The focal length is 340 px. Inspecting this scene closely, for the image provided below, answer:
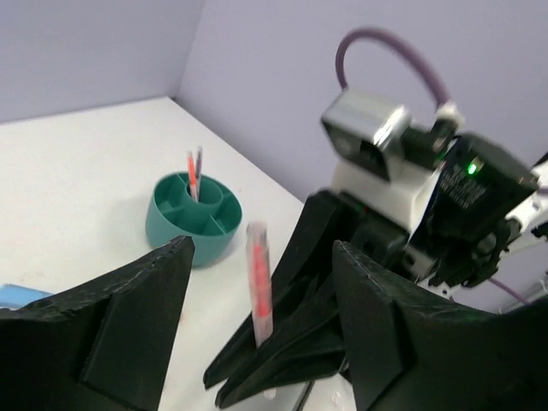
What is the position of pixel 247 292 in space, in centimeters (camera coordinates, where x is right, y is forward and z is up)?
(-4.6, 57.6, -14.4)

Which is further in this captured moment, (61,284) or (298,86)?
(298,86)

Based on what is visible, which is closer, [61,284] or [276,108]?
[61,284]

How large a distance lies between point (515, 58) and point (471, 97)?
0.085 meters

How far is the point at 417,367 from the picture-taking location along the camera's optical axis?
0.205ft

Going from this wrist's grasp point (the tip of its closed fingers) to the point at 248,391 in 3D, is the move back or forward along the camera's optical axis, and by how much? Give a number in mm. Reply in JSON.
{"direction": "forward", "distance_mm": 26}

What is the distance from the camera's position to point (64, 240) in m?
0.496

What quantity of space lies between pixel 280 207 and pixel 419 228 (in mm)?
555

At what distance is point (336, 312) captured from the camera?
0.581ft

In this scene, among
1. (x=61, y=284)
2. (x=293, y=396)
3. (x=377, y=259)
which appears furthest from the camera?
(x=293, y=396)

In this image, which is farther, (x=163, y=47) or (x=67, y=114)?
(x=163, y=47)

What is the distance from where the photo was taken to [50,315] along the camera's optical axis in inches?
2.41

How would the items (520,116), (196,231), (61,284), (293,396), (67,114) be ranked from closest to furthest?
(61,284), (293,396), (196,231), (520,116), (67,114)

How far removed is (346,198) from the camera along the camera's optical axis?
199mm

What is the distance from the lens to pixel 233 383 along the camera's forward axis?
169 mm

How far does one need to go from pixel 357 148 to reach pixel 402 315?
11.6 centimetres

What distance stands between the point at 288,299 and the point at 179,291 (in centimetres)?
8.0

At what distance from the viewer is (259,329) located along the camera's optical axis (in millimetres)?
174

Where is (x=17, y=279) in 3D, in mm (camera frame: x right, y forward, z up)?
(-331, 429, -92)

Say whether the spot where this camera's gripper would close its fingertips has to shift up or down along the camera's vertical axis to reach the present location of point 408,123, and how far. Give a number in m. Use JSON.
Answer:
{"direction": "up", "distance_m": 0.057}

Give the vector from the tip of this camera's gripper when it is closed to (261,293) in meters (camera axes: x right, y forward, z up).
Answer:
(0.000, 0.003, -0.022)

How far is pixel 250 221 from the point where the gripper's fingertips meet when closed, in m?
0.564

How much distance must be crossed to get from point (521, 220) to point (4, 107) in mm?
791

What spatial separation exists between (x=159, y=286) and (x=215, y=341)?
1.372ft

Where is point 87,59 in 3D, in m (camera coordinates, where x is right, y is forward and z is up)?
(-0.372, 0.663, 0.297)

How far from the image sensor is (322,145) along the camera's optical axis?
31.70 inches

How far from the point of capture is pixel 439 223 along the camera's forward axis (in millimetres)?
235
